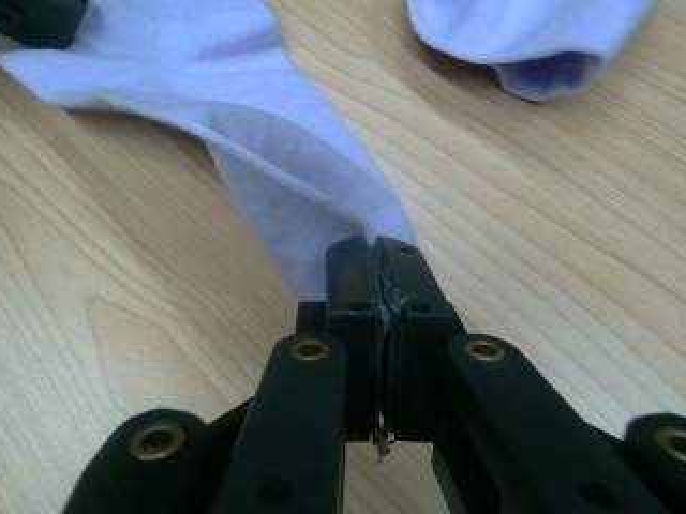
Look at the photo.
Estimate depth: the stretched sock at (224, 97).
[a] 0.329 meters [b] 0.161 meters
b
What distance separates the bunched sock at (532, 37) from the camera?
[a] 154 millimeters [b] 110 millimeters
a
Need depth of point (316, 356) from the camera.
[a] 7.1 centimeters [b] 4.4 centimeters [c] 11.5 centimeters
a
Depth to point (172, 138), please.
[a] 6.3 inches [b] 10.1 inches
a
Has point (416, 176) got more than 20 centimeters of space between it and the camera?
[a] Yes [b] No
b
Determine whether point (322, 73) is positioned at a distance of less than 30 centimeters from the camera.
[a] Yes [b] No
a
